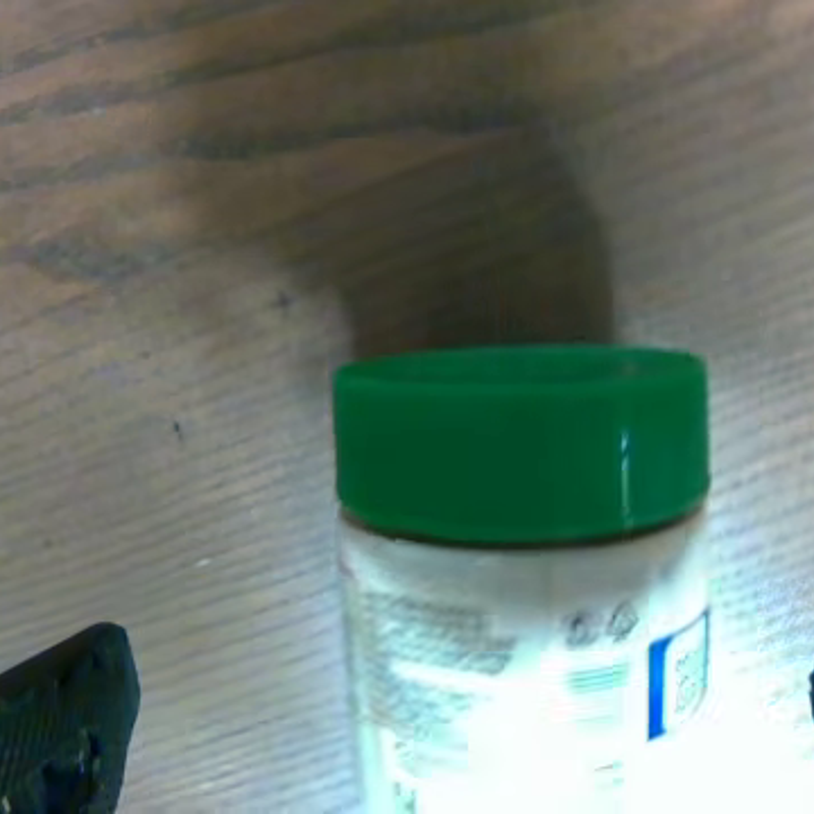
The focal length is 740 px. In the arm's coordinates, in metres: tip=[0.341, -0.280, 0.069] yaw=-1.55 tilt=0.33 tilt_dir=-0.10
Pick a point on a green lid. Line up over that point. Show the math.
Green lid: at (530, 444)
Where the gripper would land: (464, 642)
Gap right in the picture ≈ 0.009 m
Gap up in the picture ≈ 0.028 m
Picture right, in the arm's axes = (cos(yaw), sin(yaw)) = (cos(-1.55), sin(-1.55)) = (0.021, -1.000)
Picture up, in the arm's axes = (-sin(yaw), cos(yaw)) = (1.000, 0.021)
Move = gap right · picture right + gap up · picture up = 0.009 · (0.021, -1.000) + 0.028 · (1.000, 0.021) = (0.028, -0.008) m
Target = tip + move = (0.341, -0.280) + (0.028, -0.008) = (0.369, -0.288) m
Distance to move = √(0.028² + (-0.008)²) = 0.029 m
Lined up already (within 0.02 m)? 0.029 ≥ 0.02, so no
